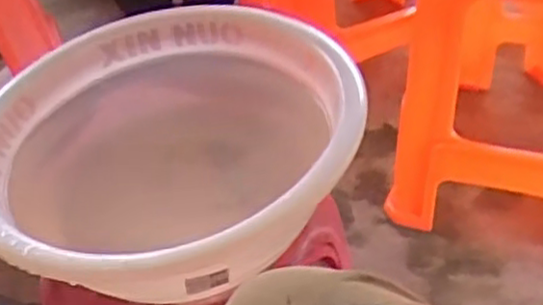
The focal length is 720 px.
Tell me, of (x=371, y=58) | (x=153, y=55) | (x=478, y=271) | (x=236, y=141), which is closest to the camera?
(x=236, y=141)

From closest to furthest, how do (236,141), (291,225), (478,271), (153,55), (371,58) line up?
1. (291,225)
2. (236,141)
3. (153,55)
4. (478,271)
5. (371,58)

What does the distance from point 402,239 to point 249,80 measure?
16.16 inches

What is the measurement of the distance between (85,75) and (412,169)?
1.634 ft

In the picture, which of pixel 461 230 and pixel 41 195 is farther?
pixel 461 230

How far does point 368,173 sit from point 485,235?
0.680 ft

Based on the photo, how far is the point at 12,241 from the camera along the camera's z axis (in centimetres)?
61.4

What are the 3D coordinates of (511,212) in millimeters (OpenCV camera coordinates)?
(375, 93, 1121)

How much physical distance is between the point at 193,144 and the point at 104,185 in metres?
0.119

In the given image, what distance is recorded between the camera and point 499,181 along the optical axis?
994 mm

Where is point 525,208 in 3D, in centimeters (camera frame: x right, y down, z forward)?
(39.0, 8.6, 110.3)

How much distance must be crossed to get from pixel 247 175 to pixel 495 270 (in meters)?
0.454

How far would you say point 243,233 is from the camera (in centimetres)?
56.3

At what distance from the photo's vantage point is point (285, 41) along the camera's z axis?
87.2cm

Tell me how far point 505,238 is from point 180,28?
580 millimetres

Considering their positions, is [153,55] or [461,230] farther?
[461,230]

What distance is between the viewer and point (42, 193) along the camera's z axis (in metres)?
0.767

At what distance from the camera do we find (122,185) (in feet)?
2.577

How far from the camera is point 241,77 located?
2.888 ft

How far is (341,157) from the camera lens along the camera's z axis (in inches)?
23.78

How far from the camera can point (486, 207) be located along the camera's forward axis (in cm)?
115.6

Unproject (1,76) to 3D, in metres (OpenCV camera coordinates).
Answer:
(-0.725, -0.204, 1.955)

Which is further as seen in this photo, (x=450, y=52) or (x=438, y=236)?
(x=438, y=236)
